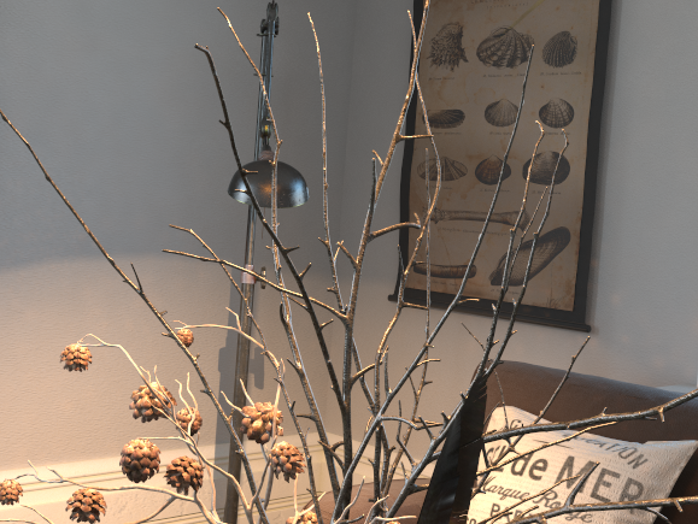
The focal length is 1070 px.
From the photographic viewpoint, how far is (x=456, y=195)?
3478 mm

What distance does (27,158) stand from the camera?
3.01 metres

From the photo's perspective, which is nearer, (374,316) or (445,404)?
(445,404)

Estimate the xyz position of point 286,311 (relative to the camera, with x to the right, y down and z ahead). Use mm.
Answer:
(-57, 44, 963)

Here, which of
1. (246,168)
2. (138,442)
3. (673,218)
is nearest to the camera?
(138,442)

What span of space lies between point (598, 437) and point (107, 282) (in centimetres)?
158

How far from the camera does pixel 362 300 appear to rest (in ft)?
12.6

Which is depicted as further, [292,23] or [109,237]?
[292,23]

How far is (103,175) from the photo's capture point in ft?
10.5

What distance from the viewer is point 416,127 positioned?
3605mm

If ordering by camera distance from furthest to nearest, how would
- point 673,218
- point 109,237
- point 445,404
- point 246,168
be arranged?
point 445,404 > point 109,237 > point 673,218 > point 246,168

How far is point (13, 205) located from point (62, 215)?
0.51 feet

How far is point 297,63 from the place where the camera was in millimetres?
3696

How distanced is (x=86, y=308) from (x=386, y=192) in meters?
1.15

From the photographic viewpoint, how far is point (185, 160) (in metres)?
3.40

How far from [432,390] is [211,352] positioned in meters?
0.75

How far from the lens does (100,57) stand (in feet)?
10.3

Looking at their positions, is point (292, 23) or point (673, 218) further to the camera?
point (292, 23)

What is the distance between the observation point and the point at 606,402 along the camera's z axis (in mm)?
2449

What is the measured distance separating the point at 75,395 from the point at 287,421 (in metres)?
0.88

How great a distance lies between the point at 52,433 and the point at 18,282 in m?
0.47

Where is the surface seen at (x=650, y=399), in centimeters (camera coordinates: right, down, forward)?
(66, 30, 240)

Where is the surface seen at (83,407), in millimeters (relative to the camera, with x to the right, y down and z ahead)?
(-804, 442, 3218)
